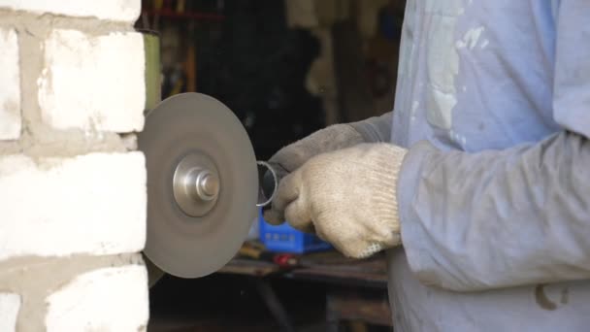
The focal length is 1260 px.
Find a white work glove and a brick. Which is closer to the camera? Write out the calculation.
White work glove: pixel (346, 198), depth ≈ 131.4 cm
Brick: pixel (93, 82), depth ≈ 117.4 cm
Depths: 117.4 < 131.4
Closer to the camera: brick
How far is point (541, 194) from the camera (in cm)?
116.6
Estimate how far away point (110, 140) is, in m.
1.192
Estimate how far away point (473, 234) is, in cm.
121.1
